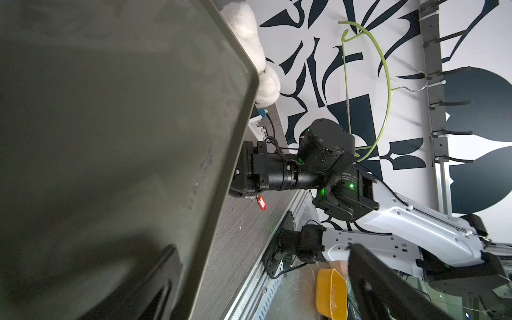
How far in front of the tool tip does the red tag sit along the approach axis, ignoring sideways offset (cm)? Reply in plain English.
The gripper's remaining advance to be level with the red tag is 34 centimetres.
